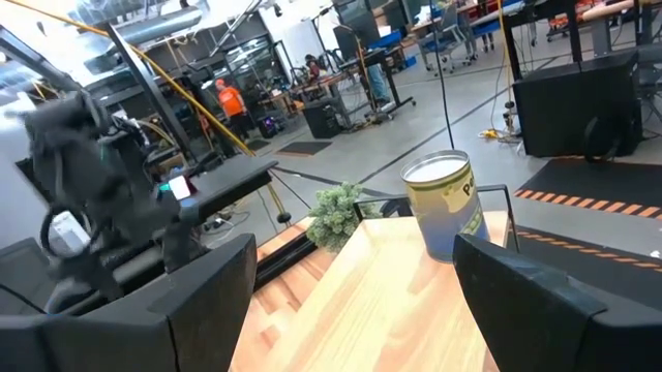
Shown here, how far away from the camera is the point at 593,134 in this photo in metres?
1.967

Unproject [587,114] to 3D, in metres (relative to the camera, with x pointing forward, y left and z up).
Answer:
(1.976, -1.547, 0.445)

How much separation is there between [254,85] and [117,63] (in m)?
1.839

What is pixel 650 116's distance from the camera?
2102mm

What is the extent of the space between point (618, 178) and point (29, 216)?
4956mm

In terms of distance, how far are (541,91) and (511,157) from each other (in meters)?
0.560

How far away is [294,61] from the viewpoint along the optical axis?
5.043 meters

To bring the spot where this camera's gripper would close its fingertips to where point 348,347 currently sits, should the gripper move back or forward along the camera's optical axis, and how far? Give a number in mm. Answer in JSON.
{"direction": "forward", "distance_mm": 189}

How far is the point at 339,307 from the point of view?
34.9cm

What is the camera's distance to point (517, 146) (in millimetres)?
2616

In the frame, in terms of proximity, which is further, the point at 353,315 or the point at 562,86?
the point at 562,86

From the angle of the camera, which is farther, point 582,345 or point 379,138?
point 379,138

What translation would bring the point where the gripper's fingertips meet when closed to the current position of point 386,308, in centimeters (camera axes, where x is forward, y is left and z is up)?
(21.4, -4.6, -9.8)

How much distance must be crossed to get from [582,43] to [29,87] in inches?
210.21

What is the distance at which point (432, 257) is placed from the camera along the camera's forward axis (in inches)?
14.17

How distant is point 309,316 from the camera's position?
354 mm

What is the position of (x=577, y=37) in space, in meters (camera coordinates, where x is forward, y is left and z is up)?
(2.276, -1.718, 1.039)

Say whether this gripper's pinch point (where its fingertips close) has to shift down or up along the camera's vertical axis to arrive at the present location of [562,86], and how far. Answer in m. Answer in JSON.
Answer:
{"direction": "up", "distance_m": 0.637}

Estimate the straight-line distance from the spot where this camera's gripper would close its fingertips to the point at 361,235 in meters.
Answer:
0.358

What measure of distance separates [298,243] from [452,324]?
56.6 cm

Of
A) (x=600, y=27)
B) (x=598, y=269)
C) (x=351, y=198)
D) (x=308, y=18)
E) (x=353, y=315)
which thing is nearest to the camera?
(x=353, y=315)

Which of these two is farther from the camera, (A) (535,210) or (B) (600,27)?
(B) (600,27)

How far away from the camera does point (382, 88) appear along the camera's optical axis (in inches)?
181.59

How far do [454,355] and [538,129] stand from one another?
8.037 feet

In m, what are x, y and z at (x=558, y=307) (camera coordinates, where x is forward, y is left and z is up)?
(0.065, -0.045, -0.023)

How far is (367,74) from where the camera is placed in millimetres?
4489

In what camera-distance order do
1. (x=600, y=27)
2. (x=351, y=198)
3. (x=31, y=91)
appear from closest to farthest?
1. (x=351, y=198)
2. (x=600, y=27)
3. (x=31, y=91)
